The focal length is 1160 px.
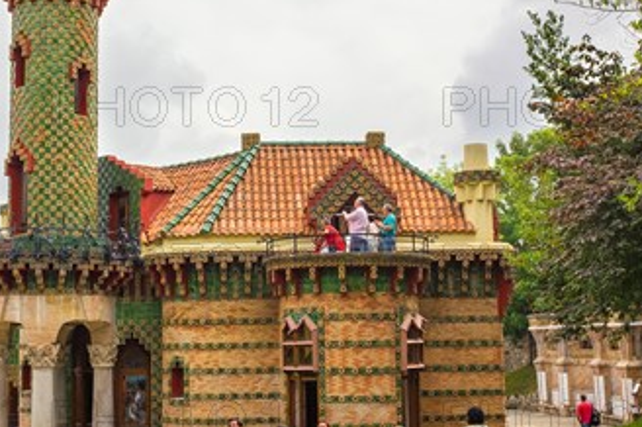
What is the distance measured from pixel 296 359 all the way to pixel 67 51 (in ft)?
29.7

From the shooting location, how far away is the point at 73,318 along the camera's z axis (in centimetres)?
2641

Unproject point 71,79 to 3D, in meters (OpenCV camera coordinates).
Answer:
(-5.95, -3.19, 27.33)

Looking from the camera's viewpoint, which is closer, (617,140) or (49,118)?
(617,140)

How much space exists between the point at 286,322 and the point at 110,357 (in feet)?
14.4

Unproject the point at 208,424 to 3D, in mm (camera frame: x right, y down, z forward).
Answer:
(-2588, 4820, 26789)

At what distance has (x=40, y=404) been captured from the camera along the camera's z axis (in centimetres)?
2621

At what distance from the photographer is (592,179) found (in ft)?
66.4

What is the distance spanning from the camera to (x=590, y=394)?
44661 millimetres

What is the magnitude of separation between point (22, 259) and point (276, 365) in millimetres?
6338

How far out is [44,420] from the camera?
85.6 feet

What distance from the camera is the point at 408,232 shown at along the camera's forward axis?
2822 cm

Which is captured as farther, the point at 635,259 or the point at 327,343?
the point at 327,343

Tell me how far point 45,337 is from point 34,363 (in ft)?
2.03

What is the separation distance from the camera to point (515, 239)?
56938mm

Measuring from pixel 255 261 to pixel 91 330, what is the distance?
13.8ft

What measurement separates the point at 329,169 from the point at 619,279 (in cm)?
1056

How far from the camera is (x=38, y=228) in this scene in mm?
26477

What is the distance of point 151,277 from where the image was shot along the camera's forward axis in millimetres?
27311

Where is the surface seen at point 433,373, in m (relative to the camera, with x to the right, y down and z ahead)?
(2.66, 3.78, 28.08)
